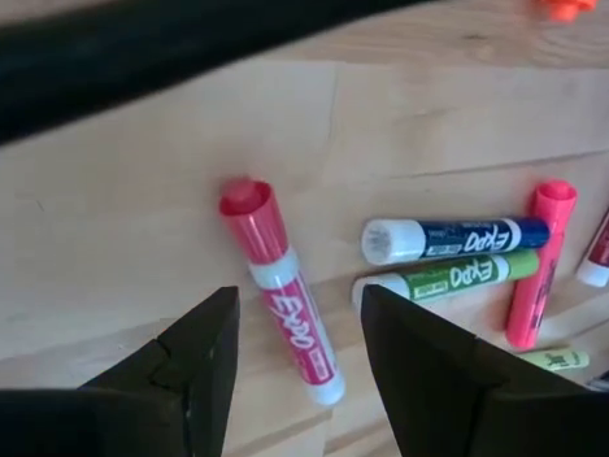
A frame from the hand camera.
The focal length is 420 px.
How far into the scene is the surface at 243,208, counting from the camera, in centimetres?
12.8 centimetres
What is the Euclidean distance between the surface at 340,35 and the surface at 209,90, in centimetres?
4.6 centimetres
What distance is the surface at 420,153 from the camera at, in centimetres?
17.7 centimetres
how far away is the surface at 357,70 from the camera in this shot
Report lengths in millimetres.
143 millimetres
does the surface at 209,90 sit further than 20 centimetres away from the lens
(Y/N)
N
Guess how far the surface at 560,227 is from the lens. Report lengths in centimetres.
23.9 centimetres
